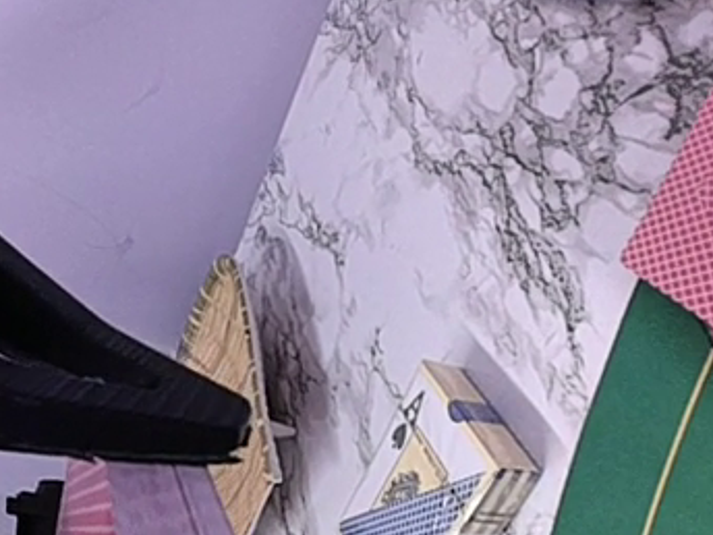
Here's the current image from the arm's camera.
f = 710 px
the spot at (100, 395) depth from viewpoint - 9.7cm.
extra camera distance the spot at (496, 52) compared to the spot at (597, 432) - 10.0cm.
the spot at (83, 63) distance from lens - 51.0cm.
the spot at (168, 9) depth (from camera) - 51.1cm.
